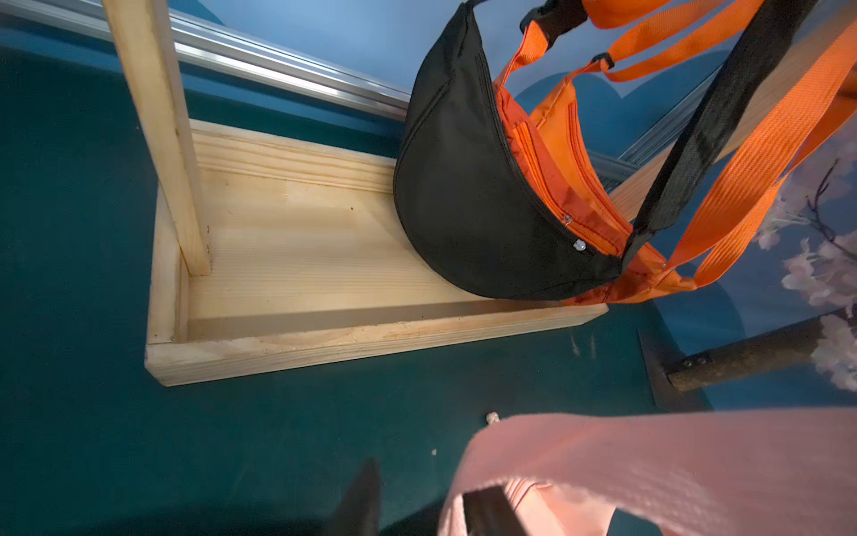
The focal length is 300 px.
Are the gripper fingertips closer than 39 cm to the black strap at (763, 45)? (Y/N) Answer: Y
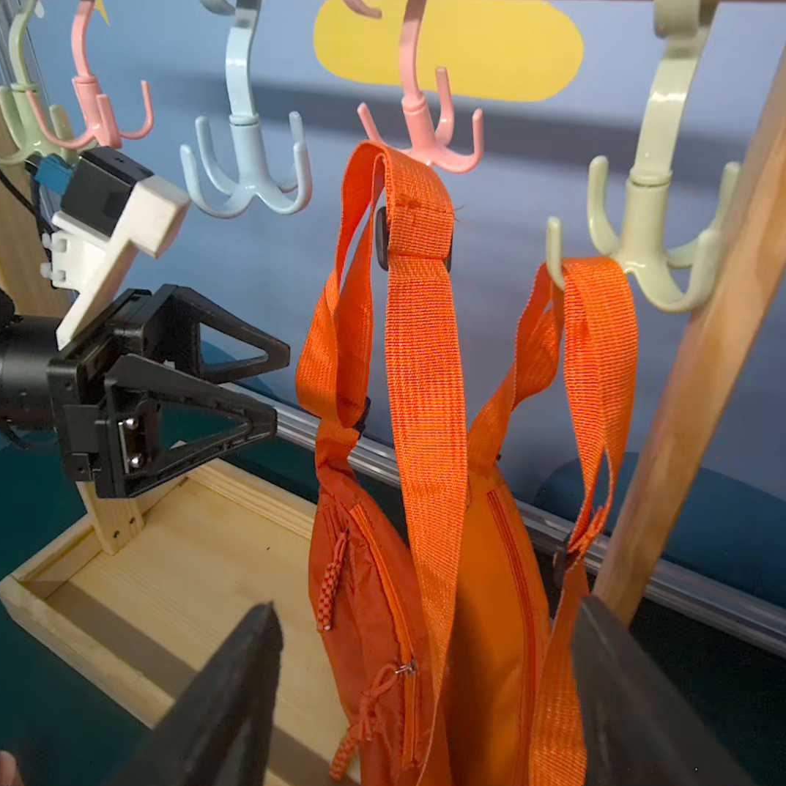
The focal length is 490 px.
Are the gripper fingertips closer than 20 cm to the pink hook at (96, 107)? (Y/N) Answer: N
